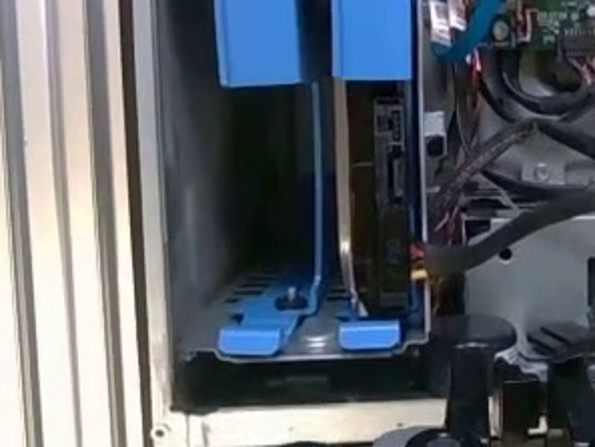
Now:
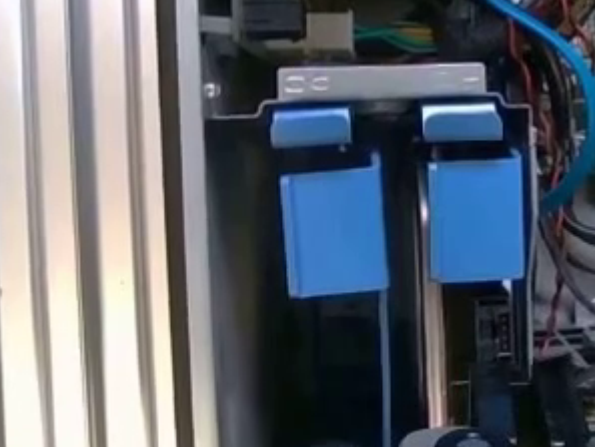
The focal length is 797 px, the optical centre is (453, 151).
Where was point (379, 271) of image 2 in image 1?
[293, 69]
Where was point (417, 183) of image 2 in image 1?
[329, 3]
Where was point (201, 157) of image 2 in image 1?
out of view
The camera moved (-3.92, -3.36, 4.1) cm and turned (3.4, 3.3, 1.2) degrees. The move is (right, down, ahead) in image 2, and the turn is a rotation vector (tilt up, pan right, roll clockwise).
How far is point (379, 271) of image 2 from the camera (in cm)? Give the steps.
Same point in image 1: (293, 69)
Lens distortion: small
With the camera's turn undone = (293, 69) rotated by (-3.4, -3.3, -1.2) degrees = (244, 120)
Disparity in y = 120 - 271 = -151 px
Pixels from centre = 120 - 151 = -31 px
Depth = (focal length * move down - pixels from centre * move ahead) / disparity = (797 * (-3.36) - (-31) * 4.1) / (-151) = (-2677.92 - (-127.1)) / (-151) = -2550.82 / (-151) = 16.9 cm
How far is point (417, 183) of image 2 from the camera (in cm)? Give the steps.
Same point in image 1: (329, 3)
Lens distortion: small
With the camera's turn undone = (329, 3) rotated by (-3.4, -3.3, -1.2) degrees = (280, 53)
Disparity in x = 280 - 417 = -137 px
Pixels from centre = 280 - 453 = -173 px
Depth = (focal length * move right - pixels from centre * move ahead) / disparity = (797 * (-3.92) - (-173) * 4.1) / (-137) = (-3124.24 - (-709.3)) / (-137) = -2414.94 / (-137) = 17.6 cm
